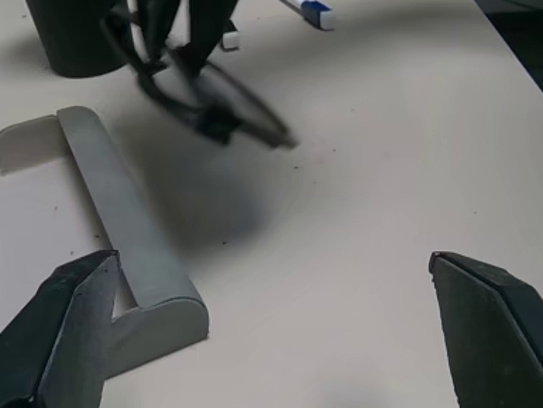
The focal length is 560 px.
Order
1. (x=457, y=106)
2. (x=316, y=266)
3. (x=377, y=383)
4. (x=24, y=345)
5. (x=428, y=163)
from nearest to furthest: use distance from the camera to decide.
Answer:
(x=24, y=345), (x=377, y=383), (x=316, y=266), (x=428, y=163), (x=457, y=106)

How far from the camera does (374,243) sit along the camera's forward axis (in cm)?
23.1

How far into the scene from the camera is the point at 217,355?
0.19 m

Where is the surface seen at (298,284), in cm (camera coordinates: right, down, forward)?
(1.0, 3.1, 21.4)

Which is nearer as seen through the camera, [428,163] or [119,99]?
[428,163]

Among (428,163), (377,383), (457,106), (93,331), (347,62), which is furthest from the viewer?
(347,62)

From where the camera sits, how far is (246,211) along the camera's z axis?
253 millimetres

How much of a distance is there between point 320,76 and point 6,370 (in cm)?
30.3

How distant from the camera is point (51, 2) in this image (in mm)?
345

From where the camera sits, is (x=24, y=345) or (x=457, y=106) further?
(x=457, y=106)

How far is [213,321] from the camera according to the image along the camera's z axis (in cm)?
20.3

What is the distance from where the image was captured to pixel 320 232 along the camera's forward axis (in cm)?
23.8

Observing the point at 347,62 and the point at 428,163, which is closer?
the point at 428,163

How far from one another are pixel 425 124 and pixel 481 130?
0.091ft

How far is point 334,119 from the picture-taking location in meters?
0.31

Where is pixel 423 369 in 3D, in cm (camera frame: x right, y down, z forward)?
(4.9, 5.4, 18.1)

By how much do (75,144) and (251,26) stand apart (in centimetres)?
22.0

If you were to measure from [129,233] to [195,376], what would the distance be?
5.7 cm

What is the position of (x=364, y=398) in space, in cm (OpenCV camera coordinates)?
(2.9, 6.2, 17.4)

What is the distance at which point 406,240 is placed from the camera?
23.0cm

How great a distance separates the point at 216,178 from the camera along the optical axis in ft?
0.90

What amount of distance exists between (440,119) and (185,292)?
184 mm

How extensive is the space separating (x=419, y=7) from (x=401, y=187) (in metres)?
0.23
